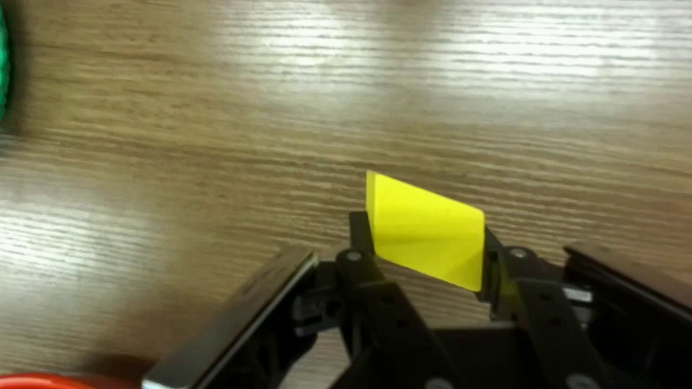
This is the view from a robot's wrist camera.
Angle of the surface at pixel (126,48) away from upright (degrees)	90 degrees
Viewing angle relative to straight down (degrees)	9 degrees
